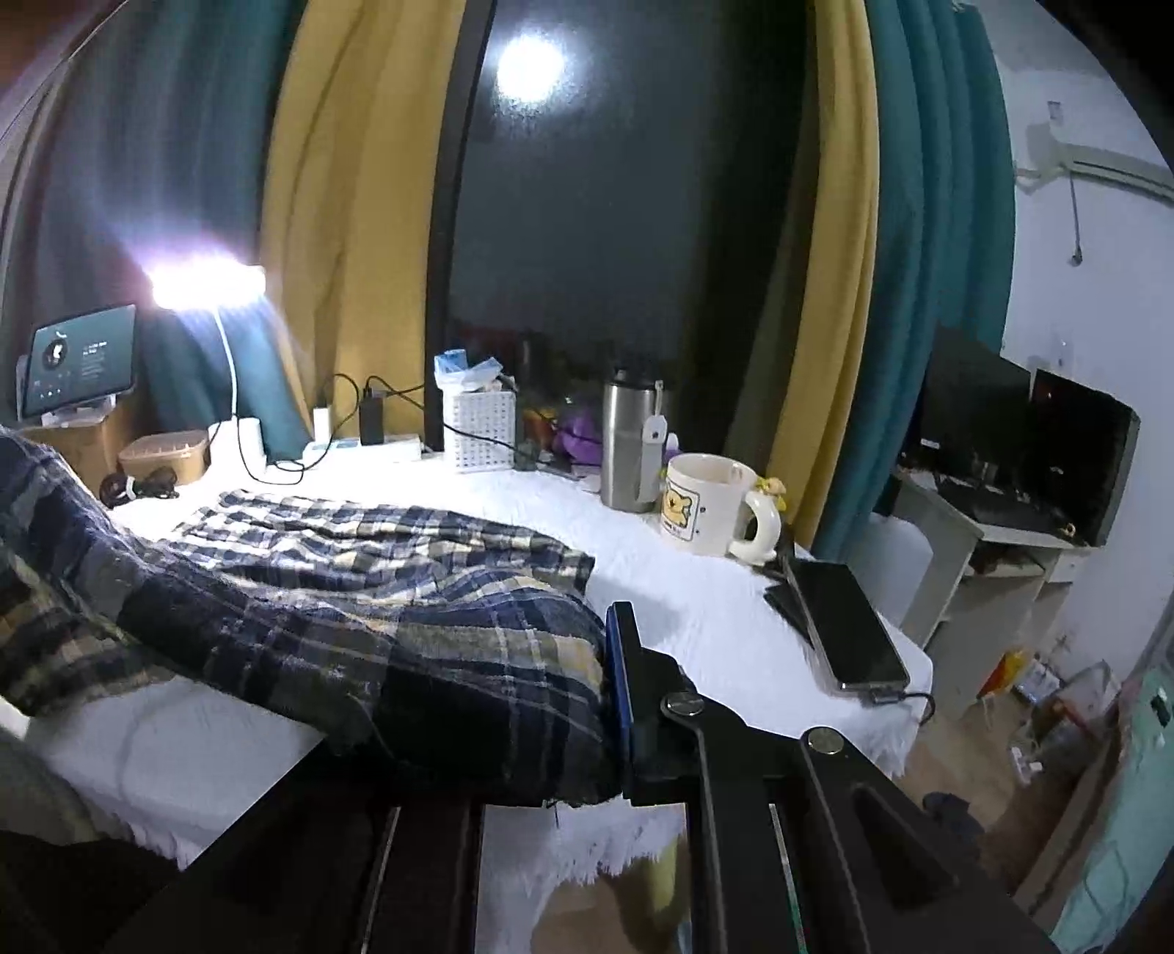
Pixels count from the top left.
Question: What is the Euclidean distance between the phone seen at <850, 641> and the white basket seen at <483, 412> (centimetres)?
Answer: approx. 51.5 cm

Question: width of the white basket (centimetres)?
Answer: approx. 9.9 cm

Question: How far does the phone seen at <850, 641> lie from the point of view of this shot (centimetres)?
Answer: approx. 29.8 cm

